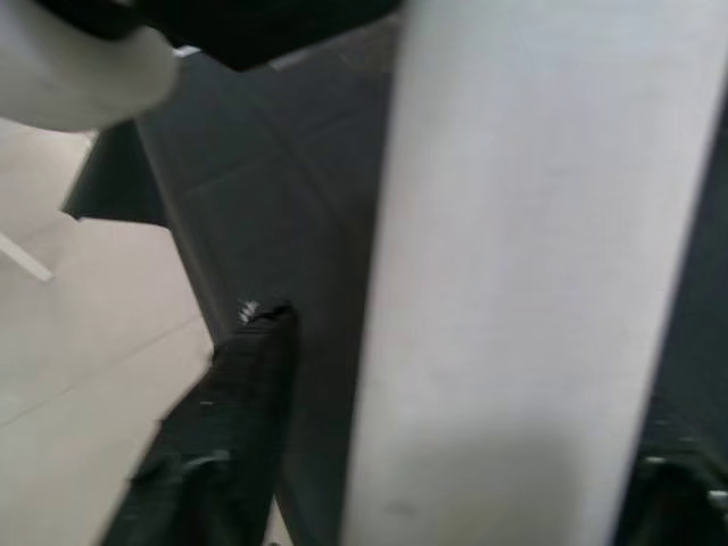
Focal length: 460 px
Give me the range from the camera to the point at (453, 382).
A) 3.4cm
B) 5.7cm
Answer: B
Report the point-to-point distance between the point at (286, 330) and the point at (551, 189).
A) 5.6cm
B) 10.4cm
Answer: A
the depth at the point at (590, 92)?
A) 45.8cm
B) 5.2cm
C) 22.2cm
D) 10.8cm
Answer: B
